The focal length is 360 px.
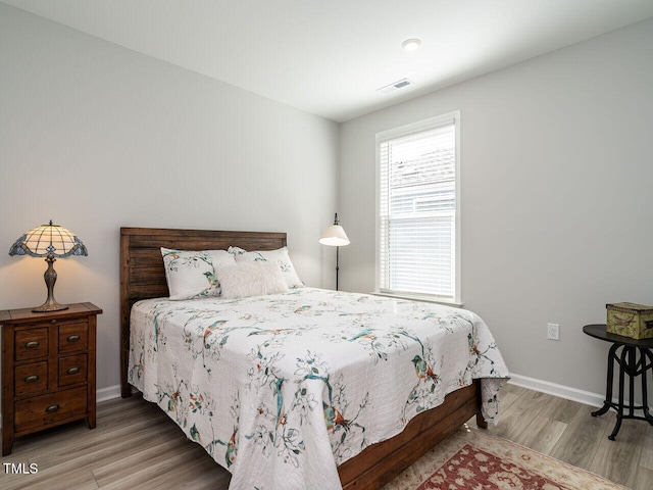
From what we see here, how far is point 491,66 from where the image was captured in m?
3.08

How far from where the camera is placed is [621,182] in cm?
251

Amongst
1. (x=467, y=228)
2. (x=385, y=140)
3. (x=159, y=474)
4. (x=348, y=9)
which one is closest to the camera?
(x=159, y=474)

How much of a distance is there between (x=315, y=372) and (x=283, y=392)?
139 millimetres

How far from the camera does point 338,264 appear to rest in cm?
446

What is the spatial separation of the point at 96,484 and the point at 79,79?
2577 mm

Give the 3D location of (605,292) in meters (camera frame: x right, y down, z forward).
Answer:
(2.00, 0.34, 2.57)

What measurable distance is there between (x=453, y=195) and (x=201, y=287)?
2410 mm

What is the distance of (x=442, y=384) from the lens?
73.9 inches

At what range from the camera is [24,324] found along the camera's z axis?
2.00 meters

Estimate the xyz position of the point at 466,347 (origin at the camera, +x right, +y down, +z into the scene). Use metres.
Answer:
(0.81, 0.59, 2.07)

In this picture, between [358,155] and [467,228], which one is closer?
[467,228]

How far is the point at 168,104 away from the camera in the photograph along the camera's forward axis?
3.02 metres

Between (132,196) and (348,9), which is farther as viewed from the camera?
(132,196)

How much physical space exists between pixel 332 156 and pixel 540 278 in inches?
104

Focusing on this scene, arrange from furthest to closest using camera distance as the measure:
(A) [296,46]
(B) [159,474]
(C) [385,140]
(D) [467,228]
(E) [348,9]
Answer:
(C) [385,140], (D) [467,228], (A) [296,46], (E) [348,9], (B) [159,474]

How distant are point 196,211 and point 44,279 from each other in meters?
1.22

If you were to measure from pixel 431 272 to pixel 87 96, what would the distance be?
3257mm

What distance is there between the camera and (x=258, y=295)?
9.30 feet

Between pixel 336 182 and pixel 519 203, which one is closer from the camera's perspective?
pixel 519 203

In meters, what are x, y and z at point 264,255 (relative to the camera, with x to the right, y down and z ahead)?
(-0.57, 0.10, 3.33)

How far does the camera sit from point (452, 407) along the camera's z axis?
2035 mm

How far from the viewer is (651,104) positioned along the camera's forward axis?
2.41 m
